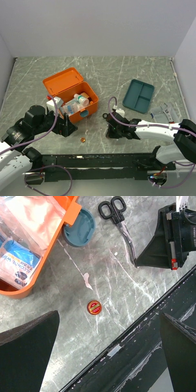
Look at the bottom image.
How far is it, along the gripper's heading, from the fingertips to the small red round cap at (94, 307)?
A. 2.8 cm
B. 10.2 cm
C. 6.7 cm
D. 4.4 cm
B. 10.2 cm
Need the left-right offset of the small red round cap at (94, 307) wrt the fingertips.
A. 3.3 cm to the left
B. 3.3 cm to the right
A. 3.3 cm to the left
